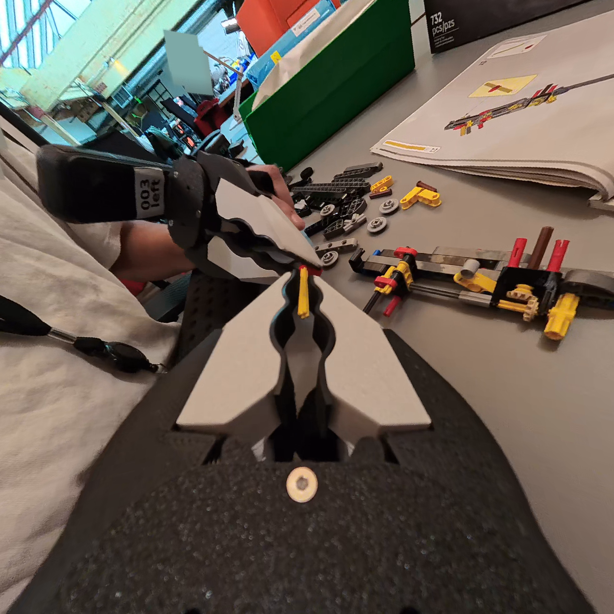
Question: Need the closer of the point at (77,397) and the part-built long assembly seen at (482,279) to the camera.
Answer: Should be the part-built long assembly seen at (482,279).

Question: Compute the depth of the green bin seen at (332,83) in camera coordinates. A rough figure will do.
Answer: It's 39 cm away.

Question: How far is the part-built long assembly seen at (482,279) from the axle seen at (303,297)? A rough figure will do.
Answer: Estimated: 10 cm.

